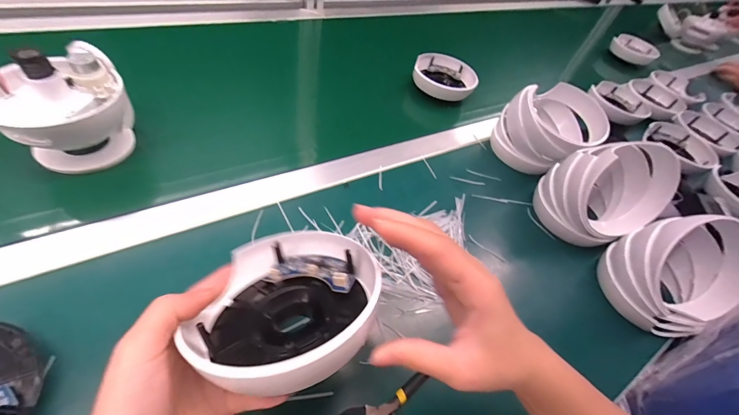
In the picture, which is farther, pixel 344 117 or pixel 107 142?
pixel 344 117

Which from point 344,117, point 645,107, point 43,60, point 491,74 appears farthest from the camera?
point 491,74

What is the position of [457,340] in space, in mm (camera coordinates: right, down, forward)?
(50, 75, 182)

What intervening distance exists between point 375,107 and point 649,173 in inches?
29.77

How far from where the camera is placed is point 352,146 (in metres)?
1.096

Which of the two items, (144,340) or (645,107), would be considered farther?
(645,107)

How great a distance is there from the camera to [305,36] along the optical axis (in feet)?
2.615

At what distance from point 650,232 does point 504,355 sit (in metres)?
0.299

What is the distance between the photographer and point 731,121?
75.1cm

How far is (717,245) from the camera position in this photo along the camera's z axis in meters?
0.371

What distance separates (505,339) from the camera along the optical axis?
18.0 cm

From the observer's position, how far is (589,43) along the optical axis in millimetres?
1417

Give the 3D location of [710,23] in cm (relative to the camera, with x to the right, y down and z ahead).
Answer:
(108.5, -58.4, 102.9)

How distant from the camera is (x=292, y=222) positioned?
367 millimetres

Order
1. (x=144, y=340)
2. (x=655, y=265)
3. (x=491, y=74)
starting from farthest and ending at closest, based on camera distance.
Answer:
(x=491, y=74)
(x=655, y=265)
(x=144, y=340)

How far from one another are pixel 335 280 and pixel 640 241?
1.159ft

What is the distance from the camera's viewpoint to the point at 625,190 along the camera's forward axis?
437 mm

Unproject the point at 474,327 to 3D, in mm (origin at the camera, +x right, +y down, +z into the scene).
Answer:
(58, 66, 179)

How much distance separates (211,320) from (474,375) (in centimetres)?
16.1

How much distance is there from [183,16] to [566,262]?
0.947 meters

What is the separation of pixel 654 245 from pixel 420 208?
25.2 cm

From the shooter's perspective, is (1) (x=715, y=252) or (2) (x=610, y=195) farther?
(2) (x=610, y=195)

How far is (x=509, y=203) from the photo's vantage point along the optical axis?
0.454 metres
